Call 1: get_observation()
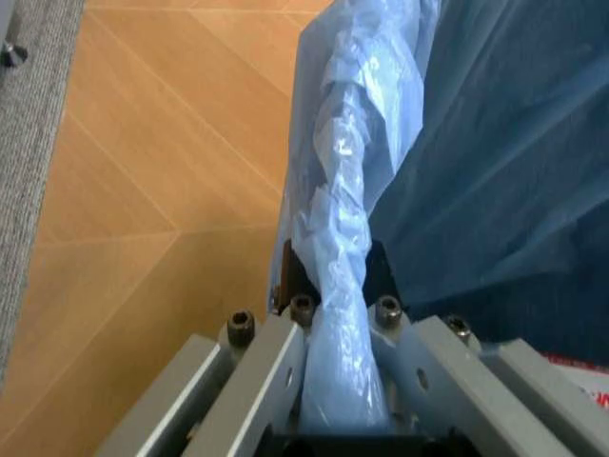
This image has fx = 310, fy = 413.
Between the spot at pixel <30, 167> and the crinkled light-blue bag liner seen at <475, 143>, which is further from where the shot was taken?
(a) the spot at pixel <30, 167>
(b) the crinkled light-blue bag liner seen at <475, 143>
a
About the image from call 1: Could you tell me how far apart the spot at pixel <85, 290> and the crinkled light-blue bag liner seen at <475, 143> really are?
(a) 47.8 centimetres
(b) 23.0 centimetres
a
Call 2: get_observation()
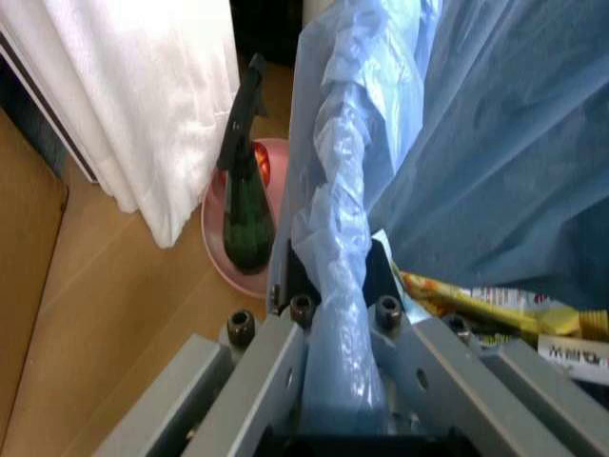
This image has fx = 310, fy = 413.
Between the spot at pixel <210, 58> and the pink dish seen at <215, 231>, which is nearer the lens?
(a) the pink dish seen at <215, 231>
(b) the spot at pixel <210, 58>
b
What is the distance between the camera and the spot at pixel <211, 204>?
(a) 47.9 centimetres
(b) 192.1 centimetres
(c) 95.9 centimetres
a
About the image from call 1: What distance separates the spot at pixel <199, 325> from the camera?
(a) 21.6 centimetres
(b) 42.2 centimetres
b
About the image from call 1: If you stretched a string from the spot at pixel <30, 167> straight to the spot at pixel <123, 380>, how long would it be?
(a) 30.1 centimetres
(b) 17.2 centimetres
a
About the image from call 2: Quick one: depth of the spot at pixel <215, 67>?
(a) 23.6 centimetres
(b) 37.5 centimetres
b
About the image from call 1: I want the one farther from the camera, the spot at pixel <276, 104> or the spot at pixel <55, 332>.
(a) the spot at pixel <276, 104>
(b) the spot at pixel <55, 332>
a
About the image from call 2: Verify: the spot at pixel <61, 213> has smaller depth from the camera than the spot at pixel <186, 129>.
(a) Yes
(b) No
b
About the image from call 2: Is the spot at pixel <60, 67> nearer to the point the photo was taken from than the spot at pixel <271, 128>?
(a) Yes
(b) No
a
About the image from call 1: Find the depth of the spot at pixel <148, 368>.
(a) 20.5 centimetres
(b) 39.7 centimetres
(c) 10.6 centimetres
b
